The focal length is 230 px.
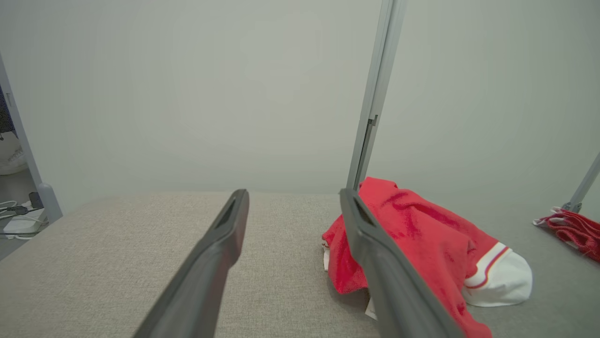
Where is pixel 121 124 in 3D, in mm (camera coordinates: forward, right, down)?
(628, -496, -115)

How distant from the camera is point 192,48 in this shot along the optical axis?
57.9 centimetres

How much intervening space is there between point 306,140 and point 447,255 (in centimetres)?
54.6

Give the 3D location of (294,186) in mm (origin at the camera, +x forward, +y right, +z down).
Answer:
(770, -17, 70)

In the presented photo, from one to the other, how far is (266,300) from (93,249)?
0.782 feet

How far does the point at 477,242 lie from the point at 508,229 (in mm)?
216

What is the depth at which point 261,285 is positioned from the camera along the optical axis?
252 millimetres

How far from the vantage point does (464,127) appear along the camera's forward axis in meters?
0.762

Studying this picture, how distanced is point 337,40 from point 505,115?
63.1cm

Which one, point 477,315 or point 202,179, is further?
point 202,179

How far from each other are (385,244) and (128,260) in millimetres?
320

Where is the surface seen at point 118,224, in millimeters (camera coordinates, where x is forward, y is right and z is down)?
(340, -274, 89)

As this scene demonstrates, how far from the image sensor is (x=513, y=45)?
2.202ft

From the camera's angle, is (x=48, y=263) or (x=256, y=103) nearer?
(x=48, y=263)

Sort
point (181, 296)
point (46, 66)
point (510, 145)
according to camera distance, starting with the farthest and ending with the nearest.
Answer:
point (510, 145) > point (46, 66) > point (181, 296)

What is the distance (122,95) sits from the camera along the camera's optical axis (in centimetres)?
59.9

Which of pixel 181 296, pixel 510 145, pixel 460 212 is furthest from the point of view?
pixel 510 145

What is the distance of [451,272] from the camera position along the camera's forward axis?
0.205 meters

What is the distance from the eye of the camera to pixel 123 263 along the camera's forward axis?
26.7 centimetres

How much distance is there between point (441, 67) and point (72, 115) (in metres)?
1.063

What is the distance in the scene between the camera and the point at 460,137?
775 millimetres

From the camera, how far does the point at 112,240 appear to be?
0.999ft

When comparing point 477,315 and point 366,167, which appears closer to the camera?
point 477,315
